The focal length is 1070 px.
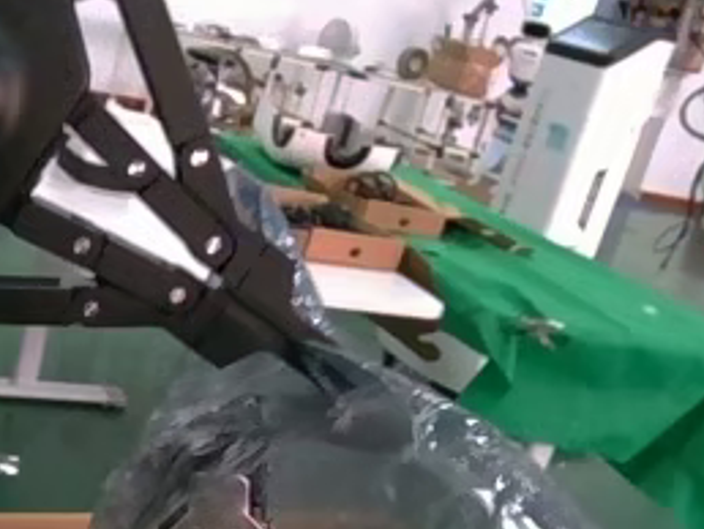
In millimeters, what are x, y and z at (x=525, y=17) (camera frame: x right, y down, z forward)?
(1185, -1737, 7917)

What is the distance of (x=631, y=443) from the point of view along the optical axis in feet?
6.393

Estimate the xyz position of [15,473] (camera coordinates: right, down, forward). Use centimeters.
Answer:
(-72.2, 45.1, 221.5)

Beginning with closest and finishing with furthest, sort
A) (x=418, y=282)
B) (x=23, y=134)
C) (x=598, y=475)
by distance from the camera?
(x=23, y=134) < (x=418, y=282) < (x=598, y=475)

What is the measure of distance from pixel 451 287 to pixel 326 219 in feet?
0.814

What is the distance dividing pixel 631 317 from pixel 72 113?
5.819 feet

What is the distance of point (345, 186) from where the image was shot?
217.8 centimetres

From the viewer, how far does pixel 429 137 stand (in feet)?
22.291

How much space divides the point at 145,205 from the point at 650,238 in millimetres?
7773

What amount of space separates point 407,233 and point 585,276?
13.97 inches

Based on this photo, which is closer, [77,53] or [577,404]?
[77,53]

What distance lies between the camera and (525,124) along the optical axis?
3.382 metres

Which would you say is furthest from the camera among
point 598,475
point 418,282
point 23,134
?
point 598,475

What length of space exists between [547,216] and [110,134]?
3080 mm

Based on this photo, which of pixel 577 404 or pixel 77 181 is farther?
pixel 577 404

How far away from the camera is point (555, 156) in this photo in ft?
10.736

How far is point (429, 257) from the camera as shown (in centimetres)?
190.1

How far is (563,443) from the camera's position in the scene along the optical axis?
1.862 meters

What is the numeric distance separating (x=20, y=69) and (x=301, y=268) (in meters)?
0.089

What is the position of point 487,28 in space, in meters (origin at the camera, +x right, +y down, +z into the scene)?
(0.914, -1.651, 7.826)

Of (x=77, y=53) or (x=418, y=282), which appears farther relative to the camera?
(x=418, y=282)

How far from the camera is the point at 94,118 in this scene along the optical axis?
0.865ft

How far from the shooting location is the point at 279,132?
2.370 meters
